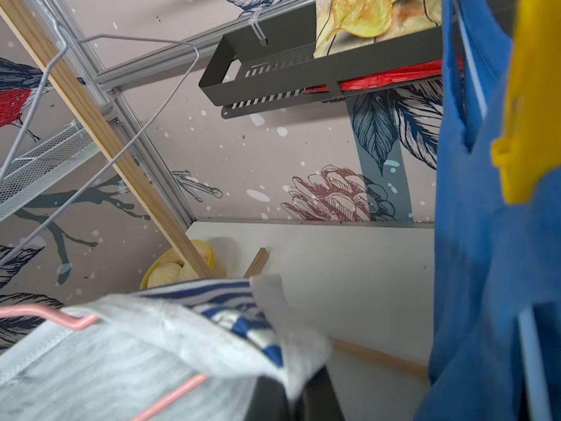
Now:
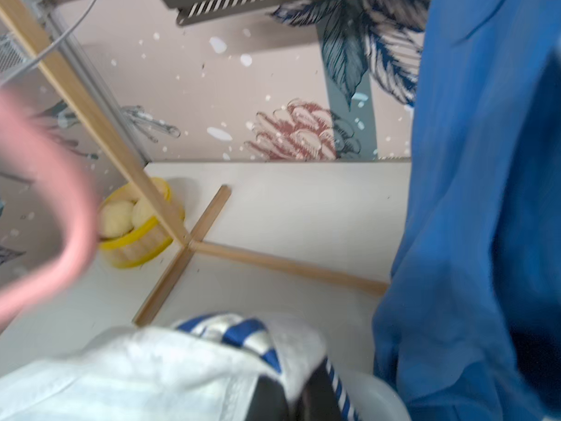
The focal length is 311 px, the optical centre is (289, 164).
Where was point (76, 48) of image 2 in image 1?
[135, 124]
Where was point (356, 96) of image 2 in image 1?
[388, 162]
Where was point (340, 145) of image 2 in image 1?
[374, 207]
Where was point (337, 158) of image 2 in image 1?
[371, 220]
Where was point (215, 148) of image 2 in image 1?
[255, 208]
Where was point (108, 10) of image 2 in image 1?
[163, 93]
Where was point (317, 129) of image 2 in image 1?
[351, 192]
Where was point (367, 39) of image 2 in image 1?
[395, 112]
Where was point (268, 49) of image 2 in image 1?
[302, 122]
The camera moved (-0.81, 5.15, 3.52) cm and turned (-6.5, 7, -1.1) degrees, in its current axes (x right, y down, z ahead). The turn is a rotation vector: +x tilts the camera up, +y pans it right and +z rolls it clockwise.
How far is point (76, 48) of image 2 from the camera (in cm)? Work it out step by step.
Match in image 1: (135, 124)
Lens distortion: small, but non-square pixels can throw off triangulation
Depth by eye ~ 69.2 cm
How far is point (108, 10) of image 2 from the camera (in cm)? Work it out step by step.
Match in image 1: (163, 93)
Lens distortion: small, but non-square pixels can throw off triangulation
Depth by eye ~ 62.5 cm
